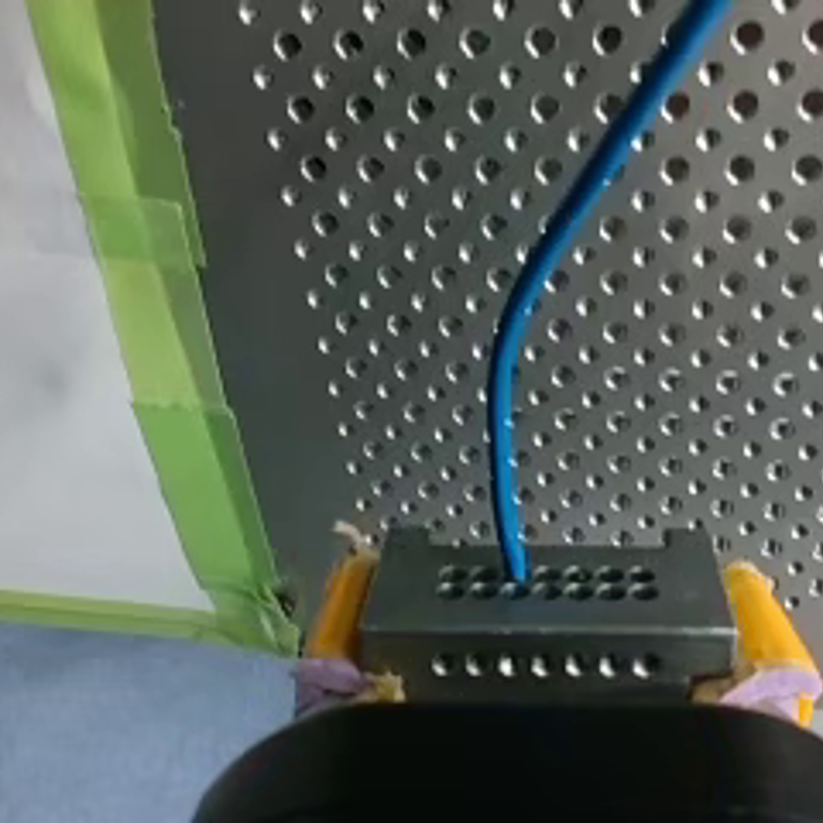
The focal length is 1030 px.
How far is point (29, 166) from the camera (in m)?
0.367
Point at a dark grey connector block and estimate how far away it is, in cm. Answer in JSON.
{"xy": [543, 605], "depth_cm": 12.4}
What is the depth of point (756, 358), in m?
0.363
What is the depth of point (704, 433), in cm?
38.3
